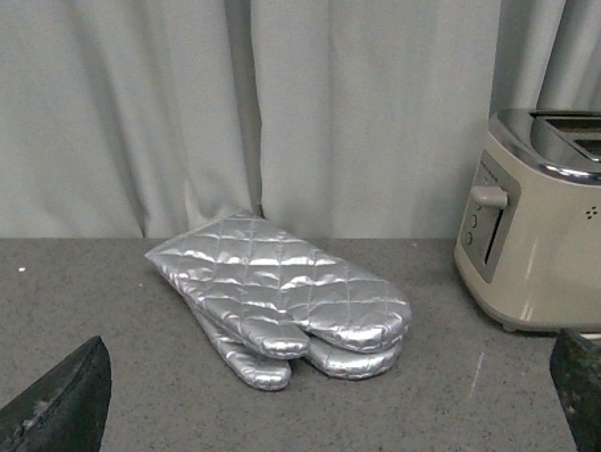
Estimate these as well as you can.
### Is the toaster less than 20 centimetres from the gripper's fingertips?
no

